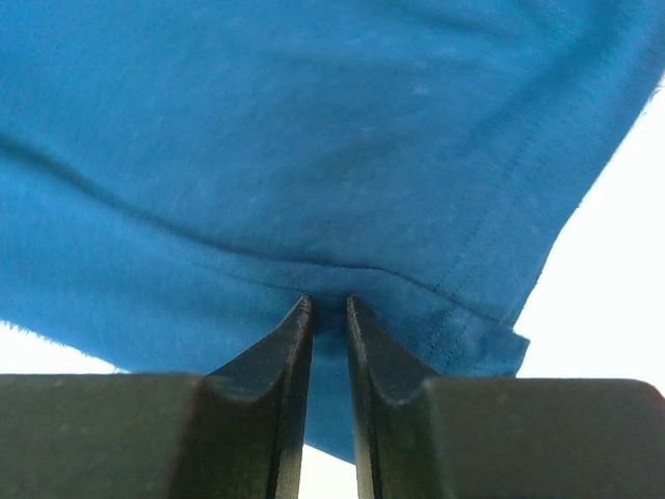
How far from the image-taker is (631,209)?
0.132m

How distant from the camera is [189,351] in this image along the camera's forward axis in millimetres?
175

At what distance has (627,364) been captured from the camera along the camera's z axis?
0.481ft

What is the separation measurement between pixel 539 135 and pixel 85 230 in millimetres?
181

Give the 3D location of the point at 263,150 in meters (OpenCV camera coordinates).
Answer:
(-0.025, -0.037, 0.147)

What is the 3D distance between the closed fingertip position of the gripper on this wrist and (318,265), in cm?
1.6

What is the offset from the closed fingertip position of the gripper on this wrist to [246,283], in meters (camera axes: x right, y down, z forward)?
(-0.032, -0.008, 0.010)

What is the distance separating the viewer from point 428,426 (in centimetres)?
3.5

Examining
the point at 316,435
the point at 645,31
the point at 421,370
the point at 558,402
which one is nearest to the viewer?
the point at 558,402

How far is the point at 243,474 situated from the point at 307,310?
3.06 inches

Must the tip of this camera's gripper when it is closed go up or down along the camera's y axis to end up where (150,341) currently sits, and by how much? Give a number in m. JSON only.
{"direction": "down", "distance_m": 0.019}

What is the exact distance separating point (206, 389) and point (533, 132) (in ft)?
0.446

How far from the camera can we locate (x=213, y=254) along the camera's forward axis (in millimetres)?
158

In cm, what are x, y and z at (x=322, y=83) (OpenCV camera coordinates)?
(-0.4, -5.8, 14.0)

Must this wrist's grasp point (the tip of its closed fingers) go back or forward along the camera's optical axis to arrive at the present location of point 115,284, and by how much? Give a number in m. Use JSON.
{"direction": "forward", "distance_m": 0.026}

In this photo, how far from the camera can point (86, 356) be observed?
186 mm

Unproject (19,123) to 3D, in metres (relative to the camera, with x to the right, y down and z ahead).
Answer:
(-0.129, -0.054, 0.166)

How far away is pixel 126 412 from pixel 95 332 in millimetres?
177

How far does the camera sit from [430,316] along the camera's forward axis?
5.92 inches

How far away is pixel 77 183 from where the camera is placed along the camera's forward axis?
0.555 ft

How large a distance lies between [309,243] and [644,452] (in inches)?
4.97

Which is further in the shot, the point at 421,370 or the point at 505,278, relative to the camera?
the point at 505,278

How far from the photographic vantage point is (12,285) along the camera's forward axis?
181mm

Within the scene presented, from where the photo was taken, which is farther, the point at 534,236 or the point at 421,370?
the point at 534,236

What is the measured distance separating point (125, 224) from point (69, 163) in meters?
0.035

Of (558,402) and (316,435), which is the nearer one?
(558,402)

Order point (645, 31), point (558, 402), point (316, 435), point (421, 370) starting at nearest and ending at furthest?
point (558, 402) < point (421, 370) < point (645, 31) < point (316, 435)
